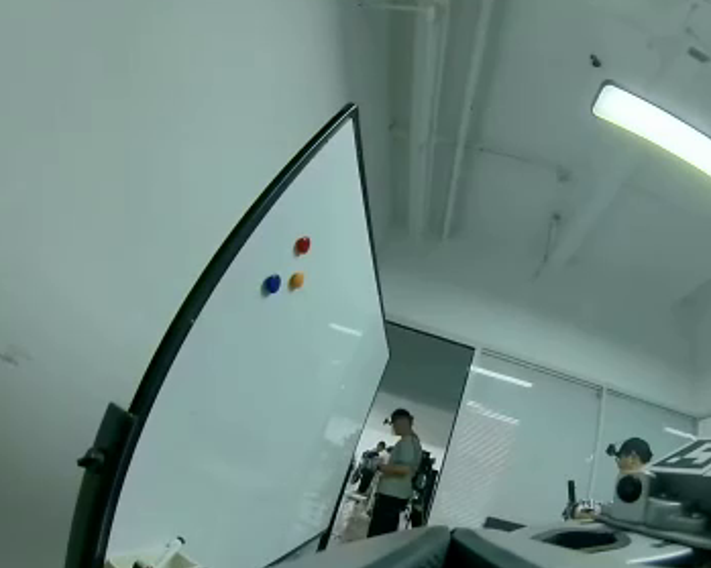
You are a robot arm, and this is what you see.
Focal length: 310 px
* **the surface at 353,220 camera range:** 66.5 cm.
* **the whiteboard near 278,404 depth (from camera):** 55.5 cm.
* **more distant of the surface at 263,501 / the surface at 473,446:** The surface at 473,446.
